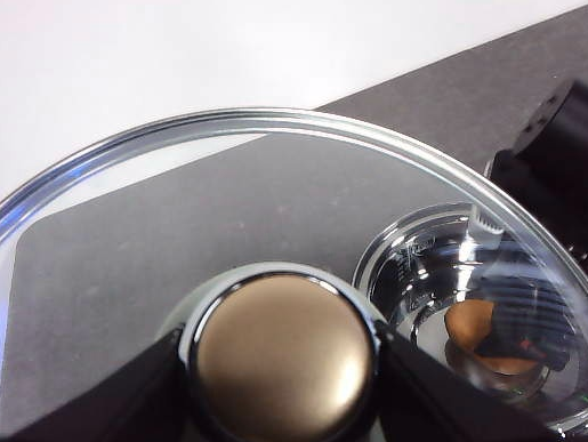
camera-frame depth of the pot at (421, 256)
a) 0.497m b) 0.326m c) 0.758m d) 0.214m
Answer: a
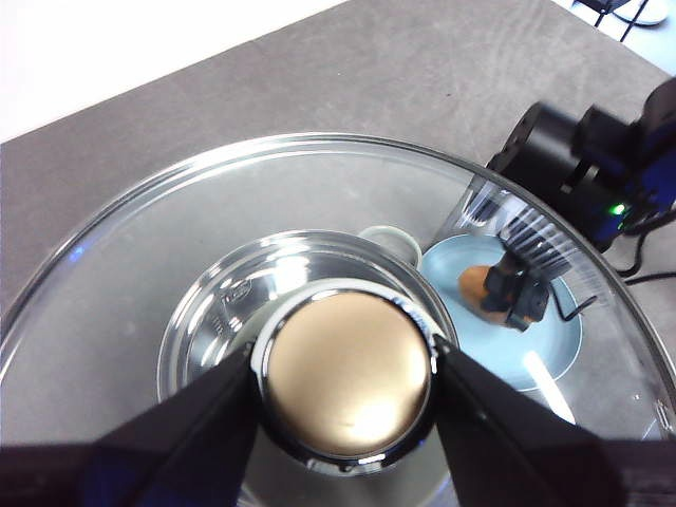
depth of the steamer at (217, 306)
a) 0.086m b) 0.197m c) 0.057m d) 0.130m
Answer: b
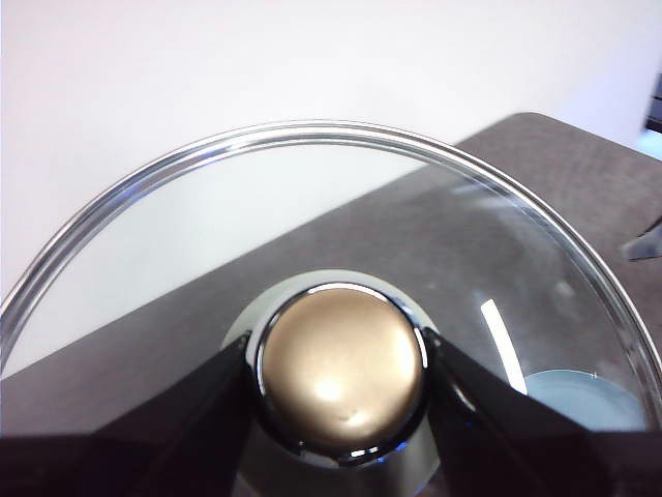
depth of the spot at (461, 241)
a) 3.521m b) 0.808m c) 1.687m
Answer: b
